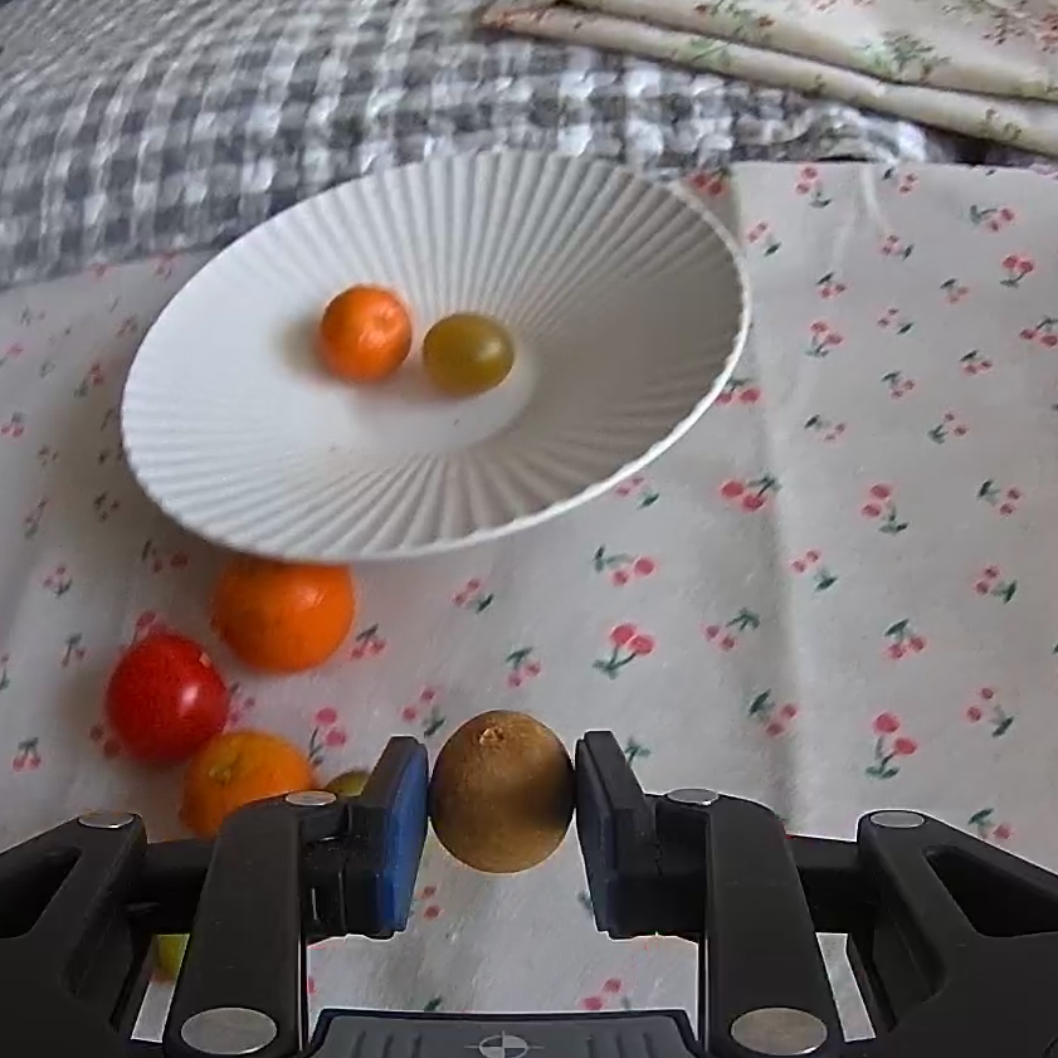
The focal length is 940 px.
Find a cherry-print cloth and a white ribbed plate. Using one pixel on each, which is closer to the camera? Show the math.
Cherry-print cloth: pixel (1010, 544), depth ~ 25.1 cm
White ribbed plate: pixel (619, 288), depth ~ 32.6 cm
Depths: 25.1 < 32.6
Closer: cherry-print cloth
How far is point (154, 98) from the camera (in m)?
0.446
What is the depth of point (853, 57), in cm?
37.0
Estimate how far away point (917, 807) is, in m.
0.211
